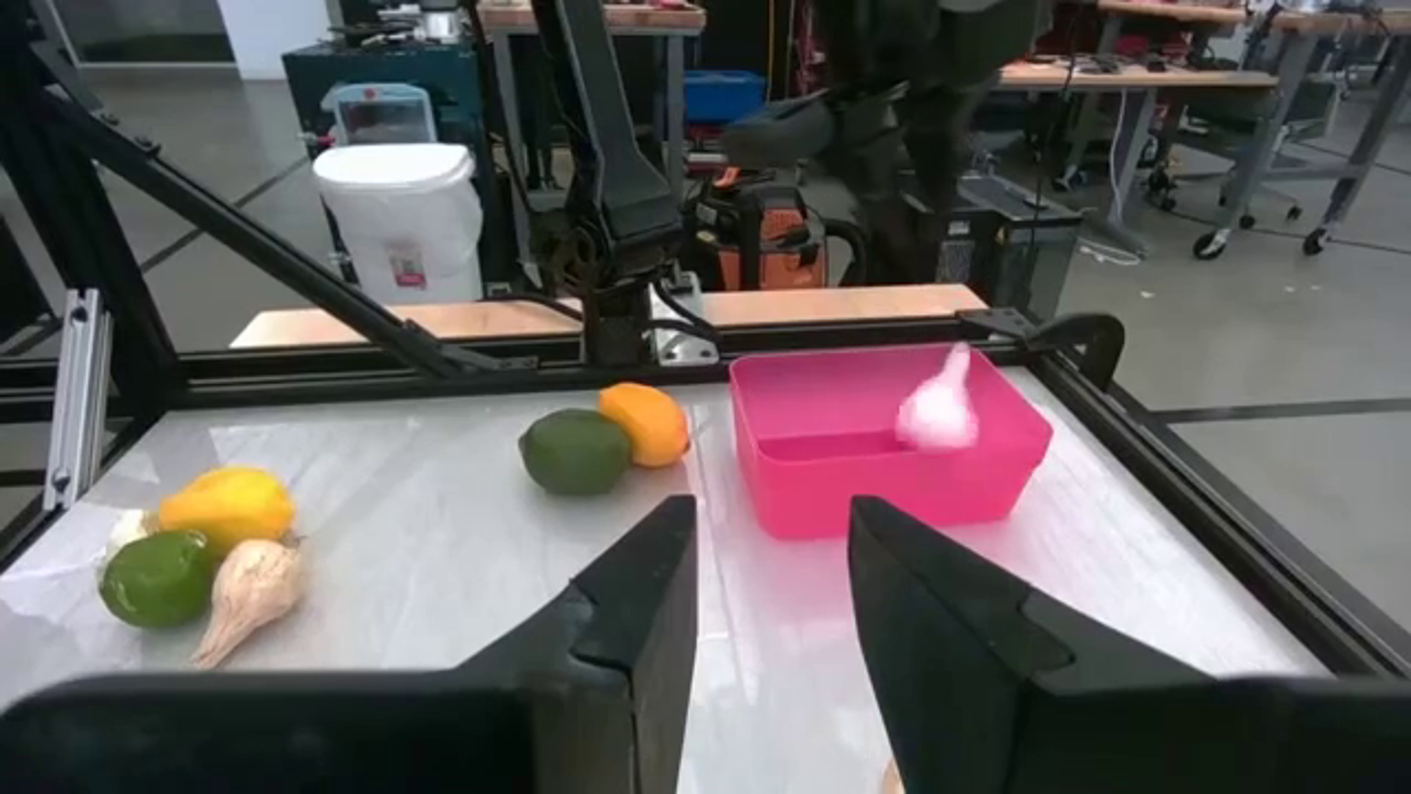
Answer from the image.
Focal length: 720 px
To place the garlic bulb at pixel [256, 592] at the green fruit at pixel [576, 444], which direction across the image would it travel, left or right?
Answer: right
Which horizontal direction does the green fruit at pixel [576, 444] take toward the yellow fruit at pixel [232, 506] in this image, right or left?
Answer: left
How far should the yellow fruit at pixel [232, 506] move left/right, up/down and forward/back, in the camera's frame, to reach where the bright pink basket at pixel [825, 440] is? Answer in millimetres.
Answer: right by 358, up by 31, forward by 127
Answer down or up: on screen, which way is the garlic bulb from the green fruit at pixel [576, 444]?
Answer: down
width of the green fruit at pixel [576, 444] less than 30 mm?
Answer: no
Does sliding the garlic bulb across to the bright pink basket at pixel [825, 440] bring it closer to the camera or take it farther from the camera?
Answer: farther
